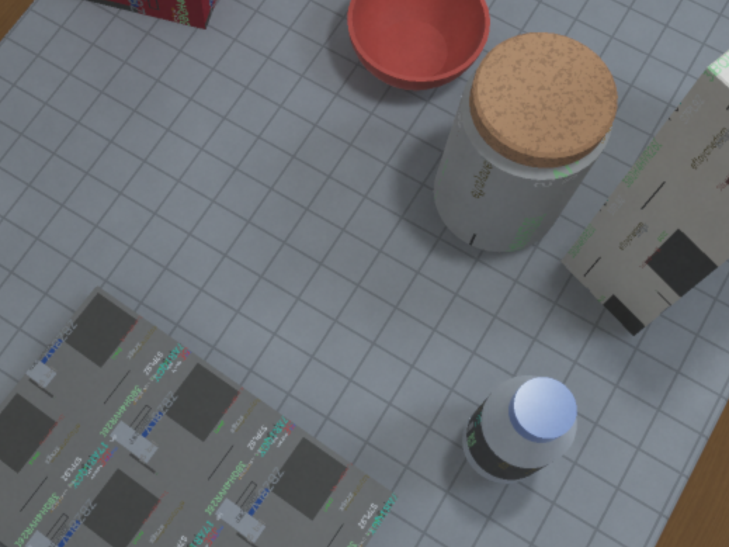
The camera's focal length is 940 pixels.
> What's the distance to the book at (165, 491) from the camera position?
(a) 34.7 cm
(b) 51.9 cm
b
> what is distance of the bottle at (520, 429) to the camera
(a) 46.9 cm
(b) 33.2 cm
a
> How far is the jar at (523, 139) from where the picture was taken?
(a) 232.2 cm
(b) 22.0 cm
(c) 105.9 cm
(d) 48.3 cm
d
> What's the distance to pixel (578, 127) from the camera position?
(a) 10.4 cm
(b) 48.8 cm
(c) 22.5 cm
b
> For this image, is pixel (665, 300) less than 30 cm away from the camera?
(a) Yes
(b) No
b
